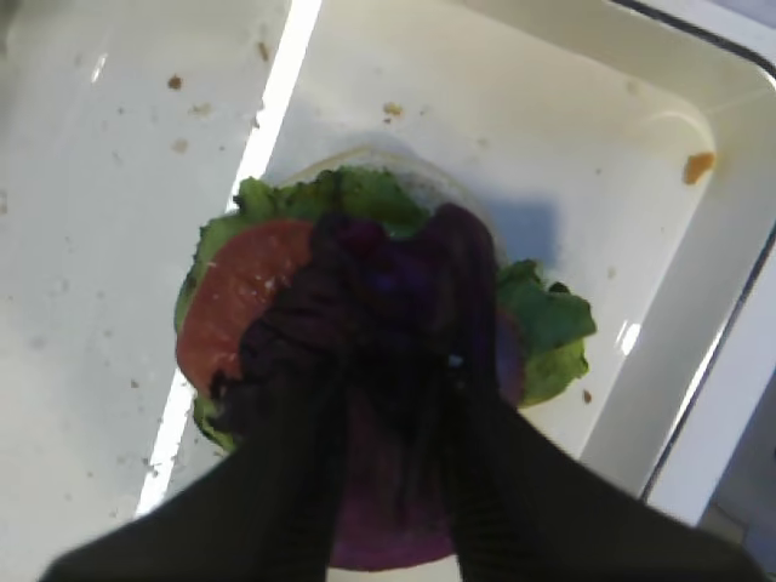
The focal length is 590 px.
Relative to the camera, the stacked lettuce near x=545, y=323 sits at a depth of 14.7 cm.
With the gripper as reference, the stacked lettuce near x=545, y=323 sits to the right.
